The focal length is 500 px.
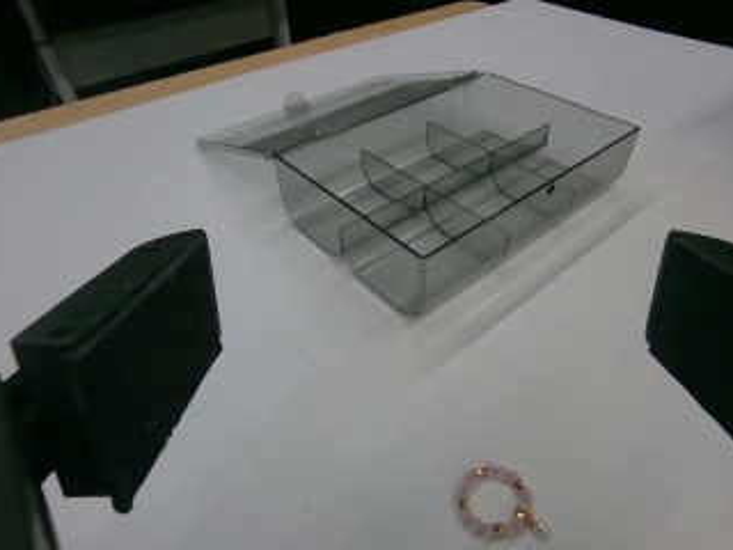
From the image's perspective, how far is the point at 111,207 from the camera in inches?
13.27

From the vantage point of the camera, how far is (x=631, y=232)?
0.29 metres

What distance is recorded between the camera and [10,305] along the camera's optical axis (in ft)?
0.90

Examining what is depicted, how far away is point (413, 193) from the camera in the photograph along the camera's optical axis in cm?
28.2

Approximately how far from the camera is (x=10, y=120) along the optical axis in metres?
0.46

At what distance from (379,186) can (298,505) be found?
0.20 meters

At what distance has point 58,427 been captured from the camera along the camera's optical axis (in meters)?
0.07

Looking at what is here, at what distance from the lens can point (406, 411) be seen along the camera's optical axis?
0.687ft

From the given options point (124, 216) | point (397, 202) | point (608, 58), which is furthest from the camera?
point (608, 58)

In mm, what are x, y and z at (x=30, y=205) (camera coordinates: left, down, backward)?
(223, -47, -344)

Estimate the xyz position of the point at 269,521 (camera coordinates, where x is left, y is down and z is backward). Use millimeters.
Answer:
(35, 88, -180)

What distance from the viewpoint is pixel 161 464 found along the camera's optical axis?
20.0 centimetres

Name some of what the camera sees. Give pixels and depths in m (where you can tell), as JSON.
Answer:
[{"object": "white table", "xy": [289, 436], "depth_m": 0.205}, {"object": "small pink bead ring", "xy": [498, 503]}]

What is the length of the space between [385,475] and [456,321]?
8.5 centimetres

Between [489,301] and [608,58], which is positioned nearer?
[489,301]

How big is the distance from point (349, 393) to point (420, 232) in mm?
109

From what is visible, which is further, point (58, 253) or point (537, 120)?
point (537, 120)

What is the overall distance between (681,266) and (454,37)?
54.7cm
